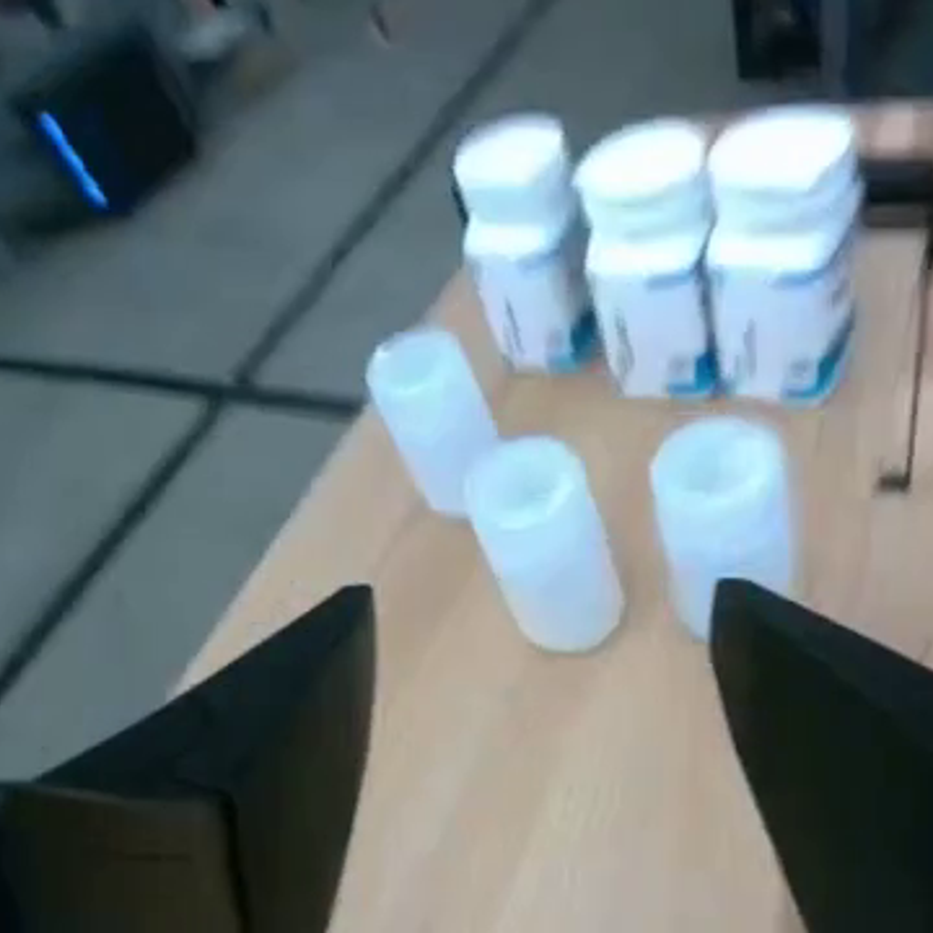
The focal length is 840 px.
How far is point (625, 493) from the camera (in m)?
0.279
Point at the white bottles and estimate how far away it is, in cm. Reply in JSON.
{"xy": [783, 273], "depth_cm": 24.6}
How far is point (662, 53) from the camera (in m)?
2.771
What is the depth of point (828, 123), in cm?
24.5
